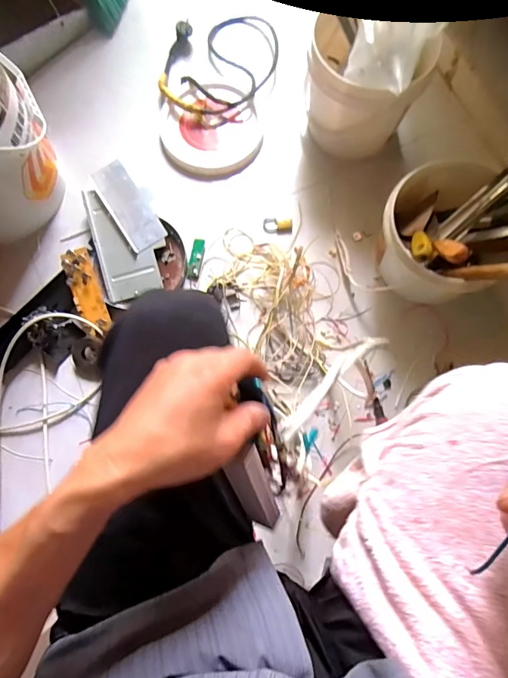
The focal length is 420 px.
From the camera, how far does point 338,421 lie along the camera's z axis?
2.563ft

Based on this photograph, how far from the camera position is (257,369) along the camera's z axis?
1.124ft

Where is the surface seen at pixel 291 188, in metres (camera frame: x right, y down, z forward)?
(0.080, -0.323, 0.909)

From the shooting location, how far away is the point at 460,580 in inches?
12.85

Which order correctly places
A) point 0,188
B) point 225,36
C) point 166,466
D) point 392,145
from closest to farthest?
point 166,466, point 0,188, point 392,145, point 225,36

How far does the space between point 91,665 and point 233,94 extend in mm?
978

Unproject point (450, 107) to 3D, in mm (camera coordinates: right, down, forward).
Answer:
(430, -504, 926)

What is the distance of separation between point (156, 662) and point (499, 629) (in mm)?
257

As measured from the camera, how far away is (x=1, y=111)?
666 mm

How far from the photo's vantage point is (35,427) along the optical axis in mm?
786

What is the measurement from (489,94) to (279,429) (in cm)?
89.8

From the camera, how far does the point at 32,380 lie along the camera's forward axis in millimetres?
814

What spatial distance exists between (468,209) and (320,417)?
436mm

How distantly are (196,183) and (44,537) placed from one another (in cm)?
77.2

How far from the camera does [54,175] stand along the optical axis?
33.55 inches

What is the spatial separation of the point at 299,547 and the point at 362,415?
0.838 feet

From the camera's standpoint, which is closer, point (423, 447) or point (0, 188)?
point (423, 447)

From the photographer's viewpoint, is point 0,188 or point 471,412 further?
point 0,188

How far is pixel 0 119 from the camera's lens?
26.25 inches

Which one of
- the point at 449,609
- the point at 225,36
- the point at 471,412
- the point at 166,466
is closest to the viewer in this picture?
the point at 166,466

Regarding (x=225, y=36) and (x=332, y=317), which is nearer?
(x=332, y=317)

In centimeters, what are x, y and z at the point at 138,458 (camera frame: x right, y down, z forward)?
(-7.3, 7.6, 26.9)

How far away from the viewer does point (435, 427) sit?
0.394m
